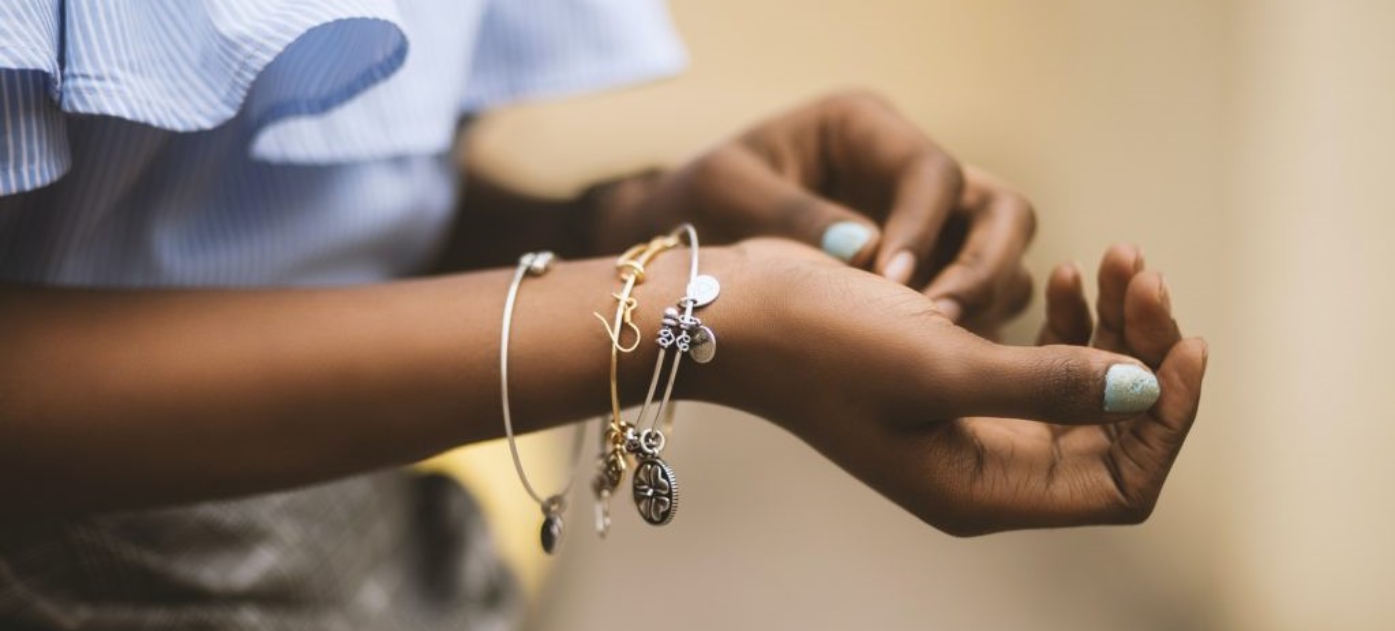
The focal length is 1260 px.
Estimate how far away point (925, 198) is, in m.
0.44
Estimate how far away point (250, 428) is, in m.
0.37
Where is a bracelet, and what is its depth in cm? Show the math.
Position in the image: (653, 436)
Edge pixels: (645, 519), (694, 231)
Size in pixels = √((694 − 645)² + (519 − 231)²) = 292 px
Physical size ≈ 8.8 cm
Distance = focal length × physical size ÷ size in pixels = 1260 × 8.8 ÷ 292 = 38.0 cm
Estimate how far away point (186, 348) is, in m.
0.37
